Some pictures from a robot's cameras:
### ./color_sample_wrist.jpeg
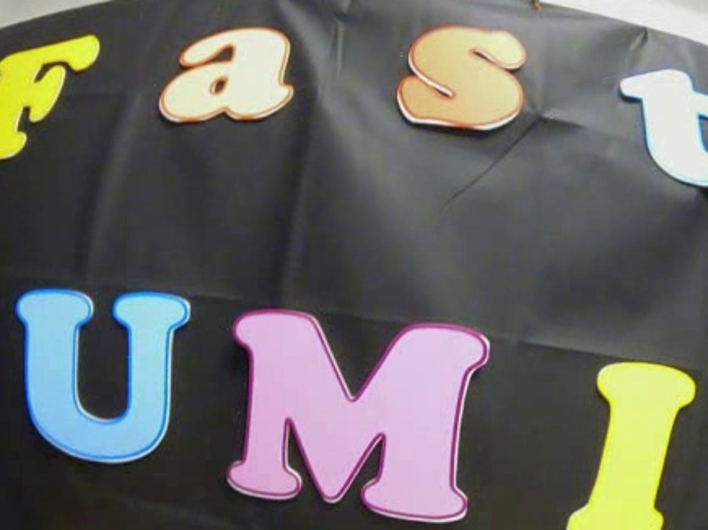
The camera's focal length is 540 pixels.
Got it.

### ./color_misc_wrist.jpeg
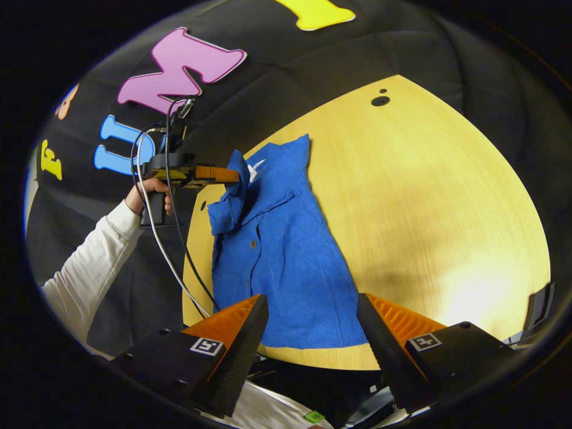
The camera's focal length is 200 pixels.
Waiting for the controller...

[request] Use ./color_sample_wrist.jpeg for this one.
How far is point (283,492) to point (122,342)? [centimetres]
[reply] 36.4
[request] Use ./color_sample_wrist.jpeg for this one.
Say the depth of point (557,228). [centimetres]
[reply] 70.9
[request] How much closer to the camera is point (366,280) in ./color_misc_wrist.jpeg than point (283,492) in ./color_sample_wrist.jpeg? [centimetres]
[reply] 41.7
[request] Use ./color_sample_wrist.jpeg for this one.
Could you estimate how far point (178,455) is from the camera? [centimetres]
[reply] 71.1
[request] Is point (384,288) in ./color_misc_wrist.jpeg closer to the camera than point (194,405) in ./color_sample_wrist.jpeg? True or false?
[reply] true
